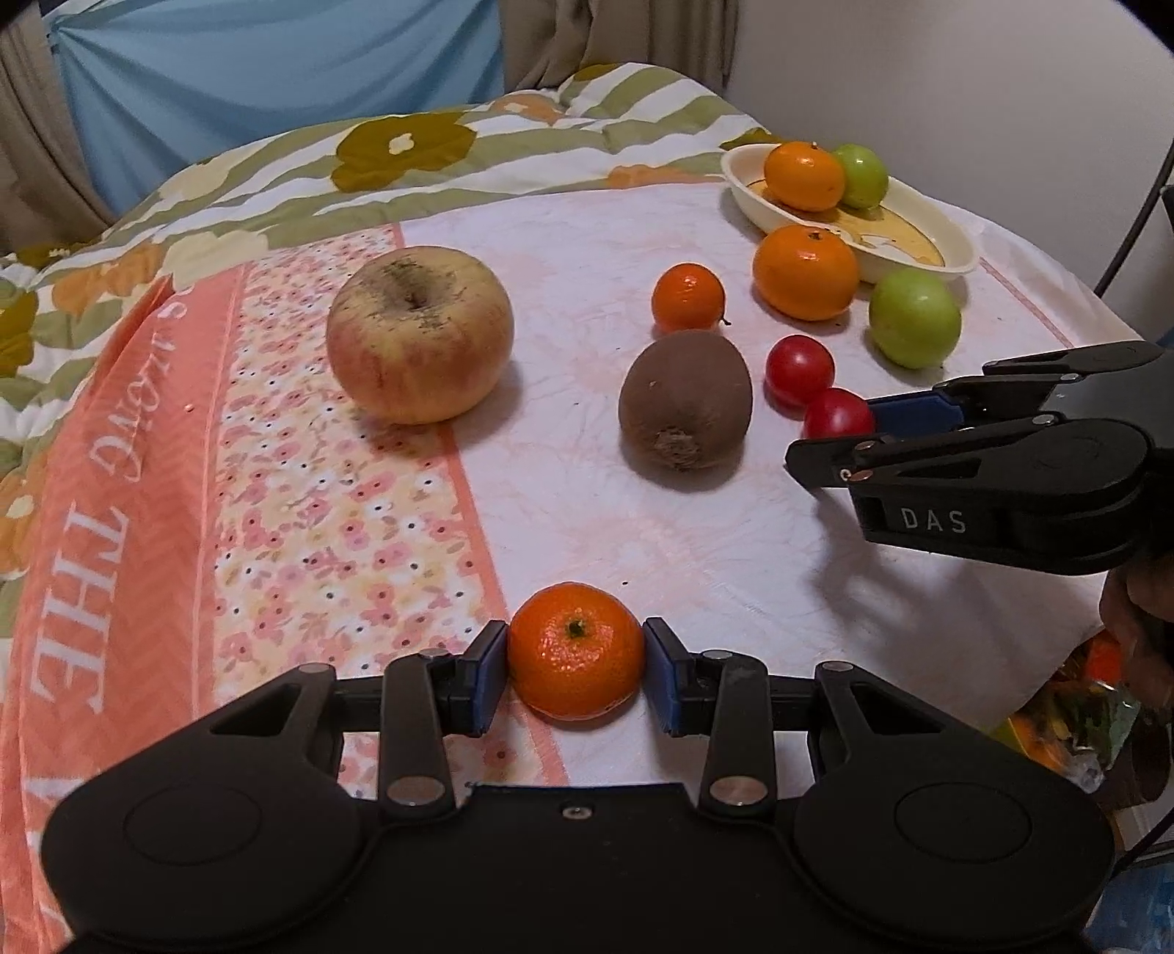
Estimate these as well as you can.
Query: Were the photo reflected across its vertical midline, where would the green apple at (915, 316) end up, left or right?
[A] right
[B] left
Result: [B] left
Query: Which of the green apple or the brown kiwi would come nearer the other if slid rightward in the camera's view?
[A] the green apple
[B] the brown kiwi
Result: [B] the brown kiwi
